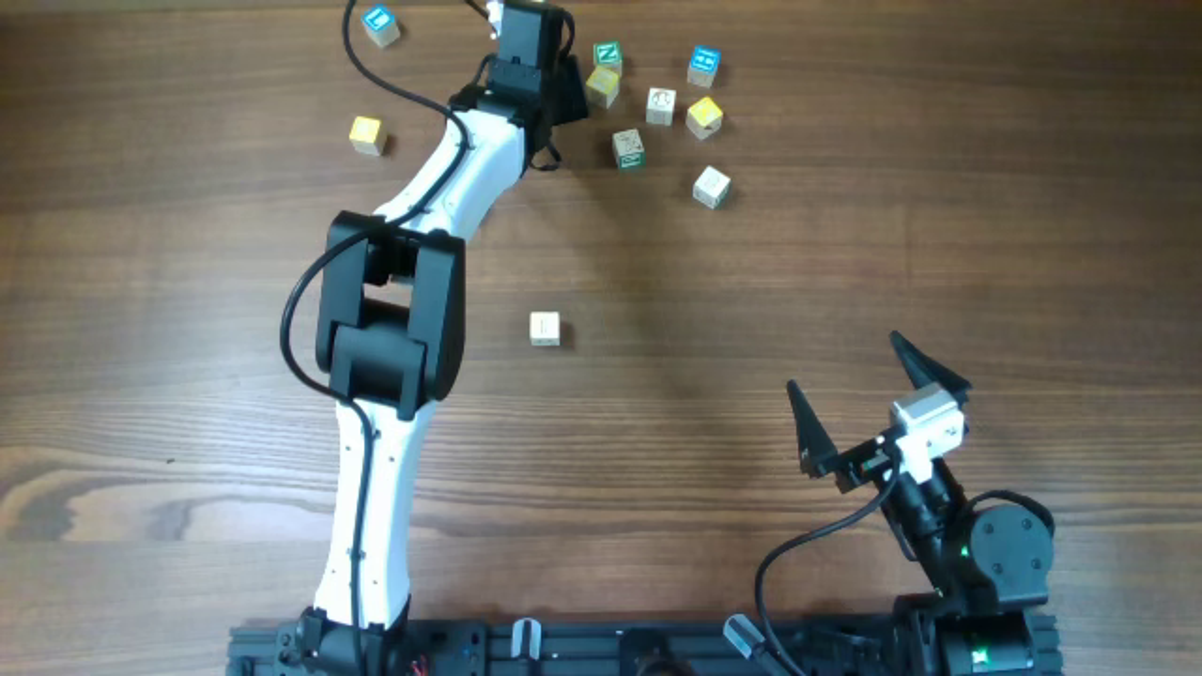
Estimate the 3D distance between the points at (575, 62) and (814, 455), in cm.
47.8
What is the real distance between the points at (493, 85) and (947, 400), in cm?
48.4
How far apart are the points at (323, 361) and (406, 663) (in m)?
0.288
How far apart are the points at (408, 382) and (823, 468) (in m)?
0.325
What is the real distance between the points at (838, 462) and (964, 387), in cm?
11.8
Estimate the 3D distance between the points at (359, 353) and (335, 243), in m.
0.079
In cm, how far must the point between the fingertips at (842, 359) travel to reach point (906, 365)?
5.6
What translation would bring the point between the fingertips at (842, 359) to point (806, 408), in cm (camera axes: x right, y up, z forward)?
-3.7, -3.9, -2.7
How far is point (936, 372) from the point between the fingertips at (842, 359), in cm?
7.6
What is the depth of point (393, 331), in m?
0.606
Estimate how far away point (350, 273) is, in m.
0.591
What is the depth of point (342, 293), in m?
0.596
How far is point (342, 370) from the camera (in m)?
0.612
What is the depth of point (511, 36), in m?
0.772
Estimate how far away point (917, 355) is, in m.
0.706
